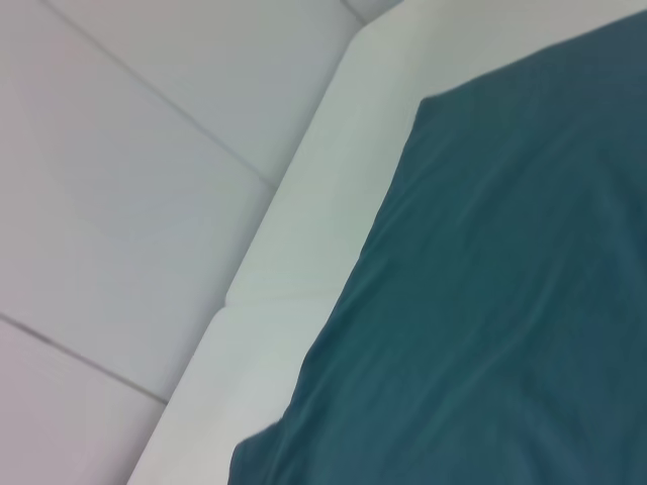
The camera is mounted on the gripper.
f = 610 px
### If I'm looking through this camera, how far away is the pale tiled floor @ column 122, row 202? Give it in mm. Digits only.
859

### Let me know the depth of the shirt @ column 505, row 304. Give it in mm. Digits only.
482

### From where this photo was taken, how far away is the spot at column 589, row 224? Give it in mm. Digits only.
465

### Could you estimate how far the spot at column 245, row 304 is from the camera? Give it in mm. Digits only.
846

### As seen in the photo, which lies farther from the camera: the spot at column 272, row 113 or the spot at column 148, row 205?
spot at column 272, row 113

